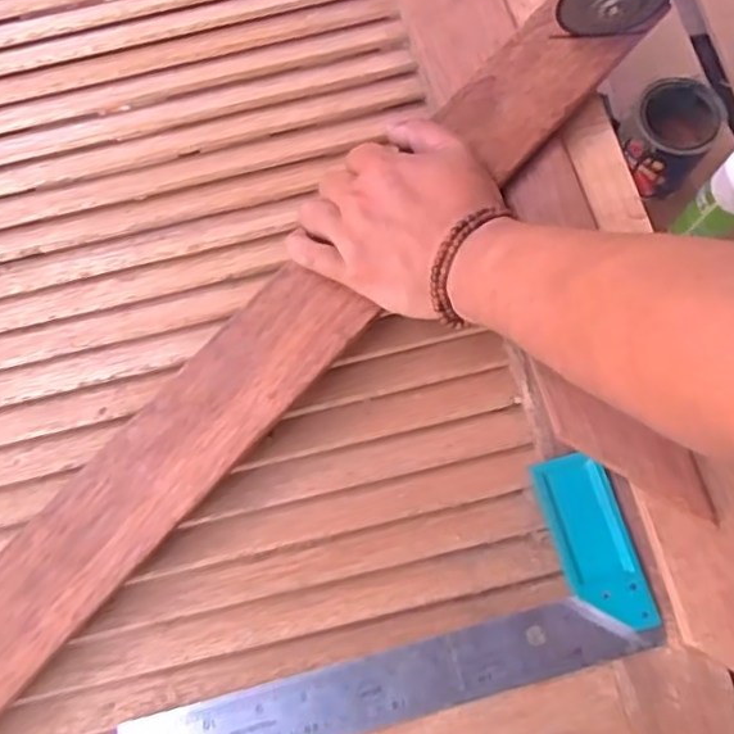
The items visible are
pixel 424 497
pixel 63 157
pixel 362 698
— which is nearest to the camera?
pixel 362 698

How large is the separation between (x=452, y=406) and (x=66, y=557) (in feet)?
0.808

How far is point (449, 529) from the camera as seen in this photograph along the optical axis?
17.96 inches

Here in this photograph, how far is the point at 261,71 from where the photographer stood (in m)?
0.533

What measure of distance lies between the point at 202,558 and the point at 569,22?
0.405 metres

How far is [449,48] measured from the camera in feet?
1.637

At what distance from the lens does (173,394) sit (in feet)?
1.437

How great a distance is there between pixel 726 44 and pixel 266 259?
934 mm

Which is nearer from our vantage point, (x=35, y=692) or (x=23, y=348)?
(x=35, y=692)

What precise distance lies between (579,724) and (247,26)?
51.1cm

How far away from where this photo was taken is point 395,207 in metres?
0.415

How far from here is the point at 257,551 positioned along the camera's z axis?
449 millimetres

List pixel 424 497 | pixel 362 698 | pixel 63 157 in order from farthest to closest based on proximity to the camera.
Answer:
pixel 63 157
pixel 424 497
pixel 362 698

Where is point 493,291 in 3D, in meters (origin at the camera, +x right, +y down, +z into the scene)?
(0.062, -0.038, 0.366)

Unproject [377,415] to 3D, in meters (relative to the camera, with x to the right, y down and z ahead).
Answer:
(0.007, 0.030, 0.473)

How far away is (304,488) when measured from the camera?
0.458m

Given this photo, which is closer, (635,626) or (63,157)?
(635,626)

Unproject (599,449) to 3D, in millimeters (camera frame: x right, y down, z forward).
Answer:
(133, 47, 433)

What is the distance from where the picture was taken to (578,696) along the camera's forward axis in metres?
0.421

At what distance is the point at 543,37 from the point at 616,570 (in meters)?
0.336

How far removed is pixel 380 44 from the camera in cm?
54.0

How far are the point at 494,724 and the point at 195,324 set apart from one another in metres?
0.297

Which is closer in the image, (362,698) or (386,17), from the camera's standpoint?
(362,698)
